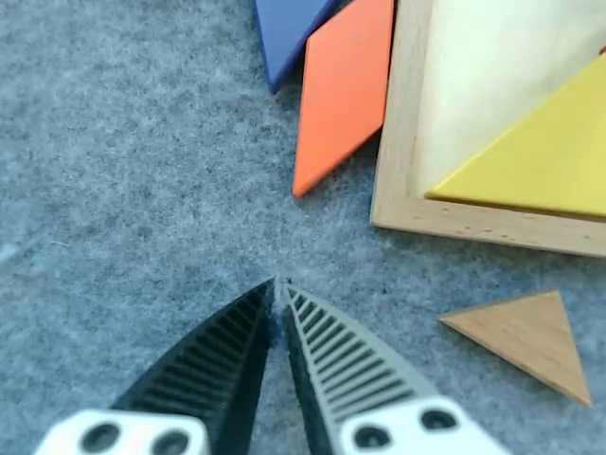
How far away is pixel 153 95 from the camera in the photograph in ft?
0.448

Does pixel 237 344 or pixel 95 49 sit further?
pixel 95 49

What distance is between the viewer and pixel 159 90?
13.7 centimetres

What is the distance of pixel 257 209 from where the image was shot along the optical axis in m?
0.132

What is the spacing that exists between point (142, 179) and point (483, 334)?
0.111 metres

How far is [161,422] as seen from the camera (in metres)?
0.072

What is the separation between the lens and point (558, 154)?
0.119 metres

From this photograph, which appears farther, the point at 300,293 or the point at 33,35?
the point at 33,35

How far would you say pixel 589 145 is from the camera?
118 mm

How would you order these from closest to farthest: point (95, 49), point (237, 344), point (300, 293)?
point (237, 344) < point (300, 293) < point (95, 49)

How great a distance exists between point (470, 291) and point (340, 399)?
65 mm

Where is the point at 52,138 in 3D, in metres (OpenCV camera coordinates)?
(-0.080, -0.029, 0.137)

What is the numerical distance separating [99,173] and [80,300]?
0.040m

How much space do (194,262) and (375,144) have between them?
0.067 m

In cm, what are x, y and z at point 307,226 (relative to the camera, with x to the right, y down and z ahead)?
(0.1, -0.1, 13.1)

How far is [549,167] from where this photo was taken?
0.118 meters

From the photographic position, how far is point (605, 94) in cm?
11.9

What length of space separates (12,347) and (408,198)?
0.424 feet

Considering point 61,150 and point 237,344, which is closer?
point 237,344

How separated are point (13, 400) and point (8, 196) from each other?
64 mm

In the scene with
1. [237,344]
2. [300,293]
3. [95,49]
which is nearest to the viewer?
[237,344]

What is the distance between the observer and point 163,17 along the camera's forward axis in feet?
0.453

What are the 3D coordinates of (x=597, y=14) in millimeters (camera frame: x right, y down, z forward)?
(89, -65, 128)
